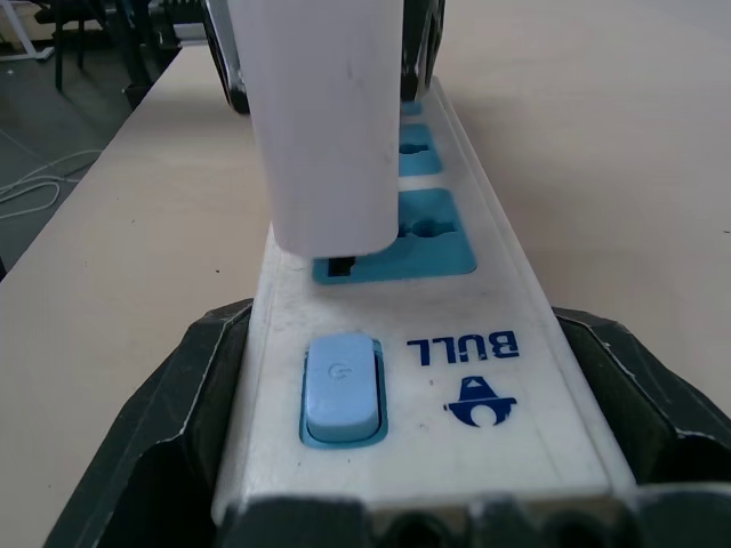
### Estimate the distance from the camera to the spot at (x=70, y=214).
Roughly 19.2 cm.

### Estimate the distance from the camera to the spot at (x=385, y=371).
Roughly 7.1 cm.

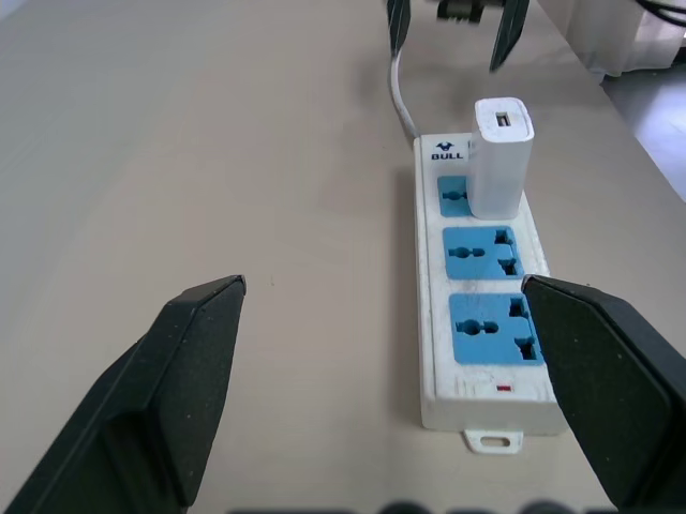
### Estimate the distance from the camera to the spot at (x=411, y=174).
Roughly 29.0 cm.

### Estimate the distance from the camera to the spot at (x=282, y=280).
Roughly 24.1 cm.

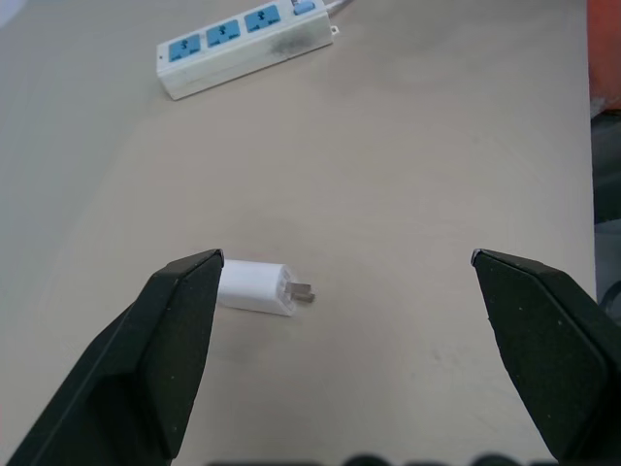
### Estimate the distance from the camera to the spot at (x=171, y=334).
Roughly 6.8 cm.

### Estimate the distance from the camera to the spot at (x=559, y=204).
Roughly 22.8 cm.

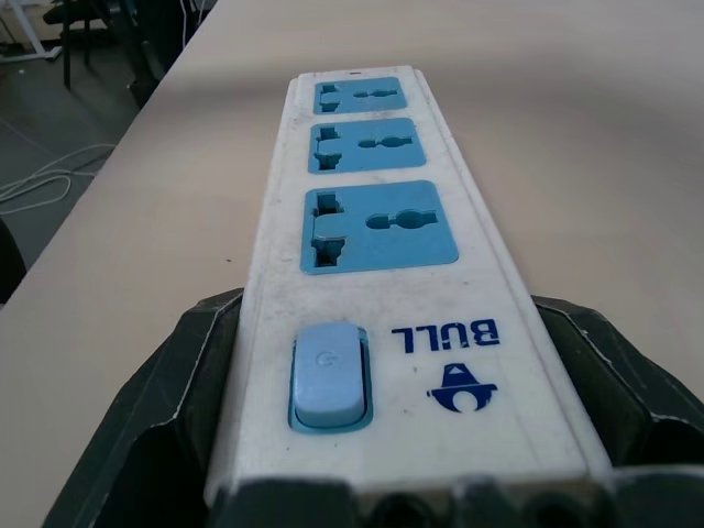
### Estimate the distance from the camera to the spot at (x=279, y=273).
Roughly 8.9 cm.

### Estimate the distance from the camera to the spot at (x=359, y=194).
Roughly 10.9 cm.

